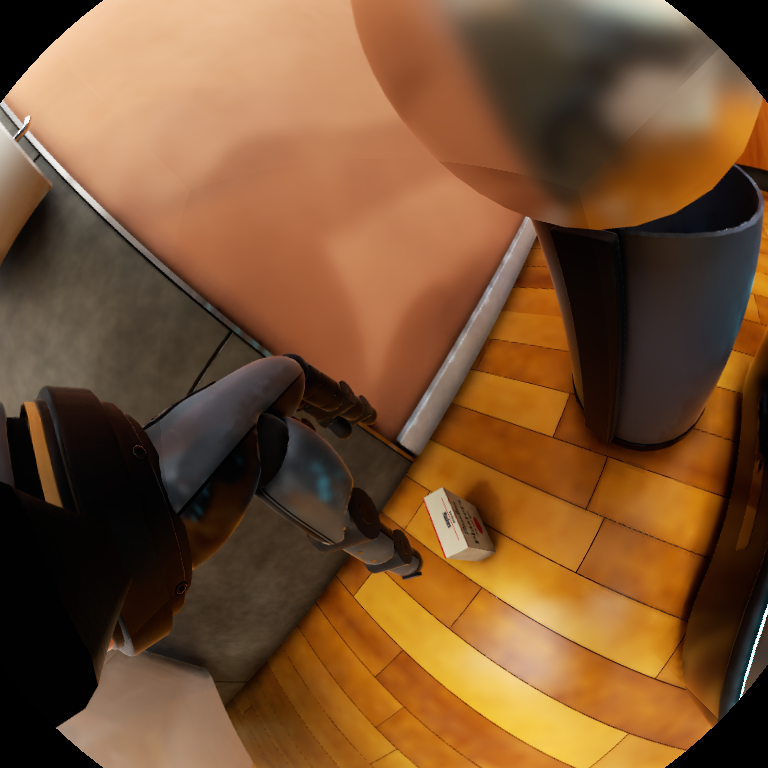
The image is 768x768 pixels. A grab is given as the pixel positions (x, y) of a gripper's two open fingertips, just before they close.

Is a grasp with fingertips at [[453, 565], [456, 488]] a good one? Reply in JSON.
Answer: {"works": true}

